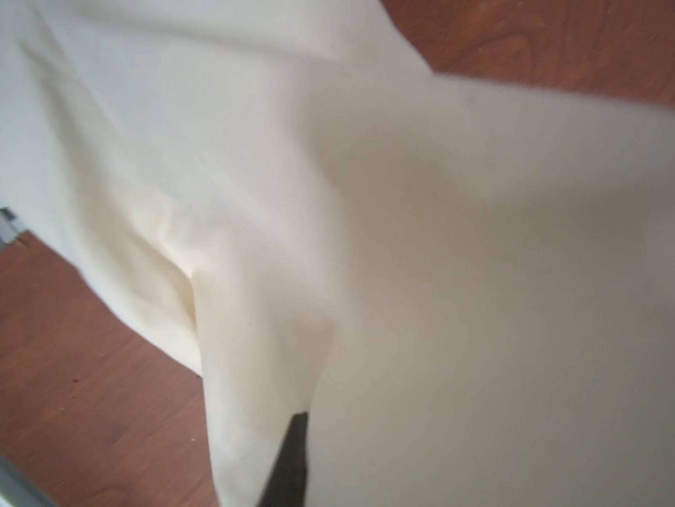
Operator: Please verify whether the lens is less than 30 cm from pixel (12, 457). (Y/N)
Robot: Y
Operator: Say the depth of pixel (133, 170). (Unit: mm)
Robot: Somewhere near 135 mm.
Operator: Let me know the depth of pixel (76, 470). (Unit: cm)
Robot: 16.1 cm, roughly.
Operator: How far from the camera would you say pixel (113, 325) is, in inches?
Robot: Depth: 6.2 in.
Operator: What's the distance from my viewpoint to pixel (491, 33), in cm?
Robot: About 18.5 cm from the camera.
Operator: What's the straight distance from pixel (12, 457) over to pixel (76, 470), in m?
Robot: Roughly 0.037 m.
